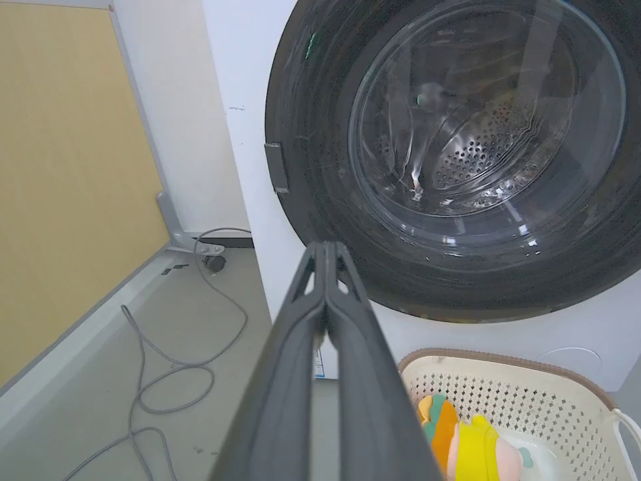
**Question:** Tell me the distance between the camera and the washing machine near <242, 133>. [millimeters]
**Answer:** The depth is 416 millimetres.

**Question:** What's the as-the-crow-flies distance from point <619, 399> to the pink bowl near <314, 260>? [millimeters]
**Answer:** I don't see any pink bowl in this image.

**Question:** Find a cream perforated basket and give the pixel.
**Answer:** <510, 381>

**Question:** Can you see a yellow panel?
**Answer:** Yes.

